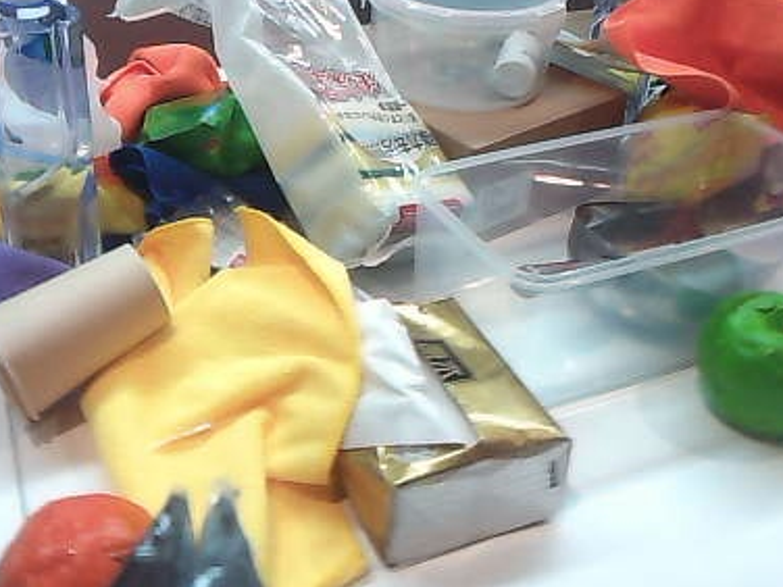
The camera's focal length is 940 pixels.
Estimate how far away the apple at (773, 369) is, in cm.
53.4
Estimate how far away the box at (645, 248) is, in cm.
67.8
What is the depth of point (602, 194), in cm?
70.9
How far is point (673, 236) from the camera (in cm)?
68.8
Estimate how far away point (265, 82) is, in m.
0.66
